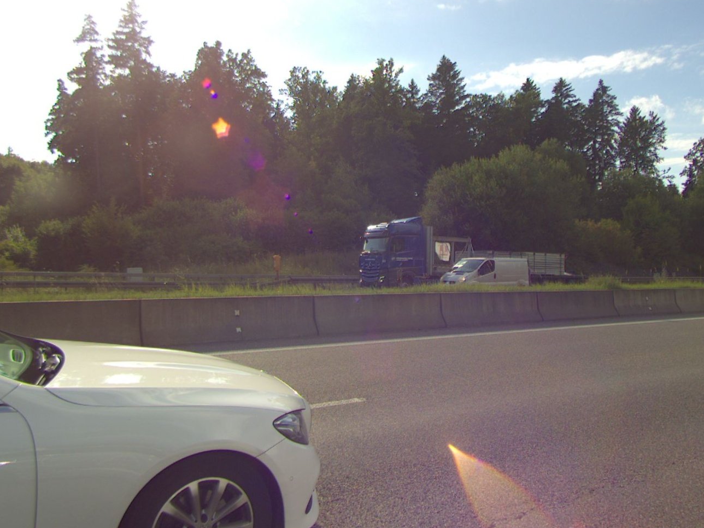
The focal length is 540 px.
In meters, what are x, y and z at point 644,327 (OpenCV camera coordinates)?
(6.92, 1.43, 12.97)

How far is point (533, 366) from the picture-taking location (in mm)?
7775

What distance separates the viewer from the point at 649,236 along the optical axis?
198 ft

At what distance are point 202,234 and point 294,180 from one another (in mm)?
21669

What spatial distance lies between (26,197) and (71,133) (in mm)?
10831

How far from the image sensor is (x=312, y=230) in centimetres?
4742

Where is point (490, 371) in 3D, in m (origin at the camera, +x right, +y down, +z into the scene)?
(1.91, 1.43, 7.53)

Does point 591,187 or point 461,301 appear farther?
point 591,187

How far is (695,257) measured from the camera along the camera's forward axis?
211ft

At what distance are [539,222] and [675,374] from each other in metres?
44.5

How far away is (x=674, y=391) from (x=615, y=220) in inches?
2280

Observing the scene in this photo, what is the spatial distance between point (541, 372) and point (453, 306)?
598 centimetres

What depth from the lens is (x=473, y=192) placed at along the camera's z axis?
4340 cm

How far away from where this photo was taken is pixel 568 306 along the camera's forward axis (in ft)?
51.7

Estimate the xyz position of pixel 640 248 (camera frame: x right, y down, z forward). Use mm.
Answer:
(32323, -1693, 61481)

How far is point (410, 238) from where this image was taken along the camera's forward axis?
1093 inches

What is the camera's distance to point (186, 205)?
46.3 meters

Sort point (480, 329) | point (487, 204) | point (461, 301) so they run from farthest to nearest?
1. point (487, 204)
2. point (461, 301)
3. point (480, 329)

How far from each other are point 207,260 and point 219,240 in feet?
6.77

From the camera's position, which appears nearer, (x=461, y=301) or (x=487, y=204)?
(x=461, y=301)

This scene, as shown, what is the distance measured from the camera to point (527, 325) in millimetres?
12940

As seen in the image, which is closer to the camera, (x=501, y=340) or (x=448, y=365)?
(x=448, y=365)

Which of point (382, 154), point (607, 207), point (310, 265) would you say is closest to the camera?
point (310, 265)
